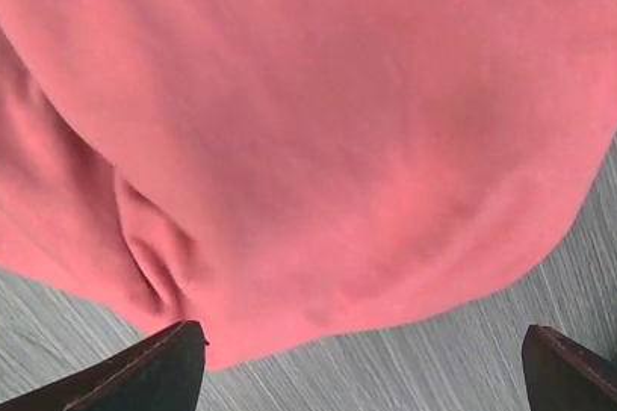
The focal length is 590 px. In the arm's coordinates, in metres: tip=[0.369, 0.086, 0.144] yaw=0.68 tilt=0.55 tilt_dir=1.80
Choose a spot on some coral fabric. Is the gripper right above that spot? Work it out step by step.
Coral fabric: at (286, 124)
Spot straight below the gripper: (301, 222)
Error right in the image ≈ -0.004 m
Error up in the image ≈ 0.037 m
Image right, in the arm's axes = (cos(yaw), sin(yaw)) = (cos(0.68), sin(0.68)) = (0.778, 0.629)
Image up, in the arm's axes = (-sin(yaw), cos(yaw)) = (-0.629, 0.778)
Move = error right * image right + error up * image up = -0.004 * (0.778, 0.629) + 0.037 * (-0.629, 0.778) = (-0.026, 0.026) m
New position = tip + move = (0.369, 0.086) + (-0.026, 0.026) = (0.343, 0.112) m
Length of the move = sqrt((-0.026)^2 + 0.026^2) = 0.037 m
Lined up (within 0.02 m)? 0.037 >= 0.02, so no
